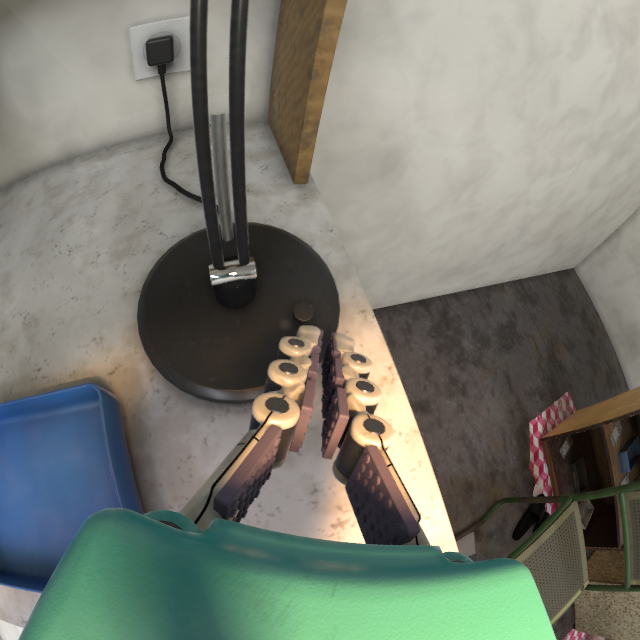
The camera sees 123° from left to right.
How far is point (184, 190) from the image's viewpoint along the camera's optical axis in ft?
0.93

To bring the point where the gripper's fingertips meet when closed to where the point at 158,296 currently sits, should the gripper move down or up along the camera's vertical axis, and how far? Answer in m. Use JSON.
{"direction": "up", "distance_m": 0.040}

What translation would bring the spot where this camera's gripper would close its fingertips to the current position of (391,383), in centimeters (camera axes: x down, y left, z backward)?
(3.0, -5.8, -8.6)

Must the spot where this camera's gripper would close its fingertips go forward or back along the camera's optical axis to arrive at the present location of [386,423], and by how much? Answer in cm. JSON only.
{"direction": "back", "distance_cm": 5.4}

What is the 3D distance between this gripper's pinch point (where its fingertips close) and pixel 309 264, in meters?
0.12

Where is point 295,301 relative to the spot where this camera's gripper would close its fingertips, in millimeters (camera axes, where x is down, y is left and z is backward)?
(-36, 20, -82)

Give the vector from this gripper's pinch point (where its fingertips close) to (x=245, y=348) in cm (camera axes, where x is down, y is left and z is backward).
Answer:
(-0.1, 5.4, -5.8)

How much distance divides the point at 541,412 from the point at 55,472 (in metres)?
1.71

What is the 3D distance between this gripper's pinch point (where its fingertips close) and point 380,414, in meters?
0.10

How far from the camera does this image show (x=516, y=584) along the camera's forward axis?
29 mm

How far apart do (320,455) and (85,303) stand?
9.65 inches

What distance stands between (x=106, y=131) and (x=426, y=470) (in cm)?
57.7

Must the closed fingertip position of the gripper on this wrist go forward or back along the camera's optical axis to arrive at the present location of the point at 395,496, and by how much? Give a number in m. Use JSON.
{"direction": "back", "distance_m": 0.083}

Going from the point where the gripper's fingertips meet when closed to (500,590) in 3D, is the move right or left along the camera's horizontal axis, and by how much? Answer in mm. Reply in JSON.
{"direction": "right", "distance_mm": 30}

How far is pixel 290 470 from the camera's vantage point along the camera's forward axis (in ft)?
0.63

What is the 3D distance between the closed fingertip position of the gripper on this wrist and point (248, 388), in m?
0.07

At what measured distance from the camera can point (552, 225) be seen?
3.334 ft

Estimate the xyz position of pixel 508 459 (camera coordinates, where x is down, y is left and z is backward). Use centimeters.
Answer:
(61.8, -83.5, -103.0)

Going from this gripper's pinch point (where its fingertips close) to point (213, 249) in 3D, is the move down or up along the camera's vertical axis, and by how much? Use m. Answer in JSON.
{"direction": "up", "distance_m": 0.066}

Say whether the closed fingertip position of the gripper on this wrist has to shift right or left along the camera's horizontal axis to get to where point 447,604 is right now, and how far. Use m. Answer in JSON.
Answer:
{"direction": "right", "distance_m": 0.019}
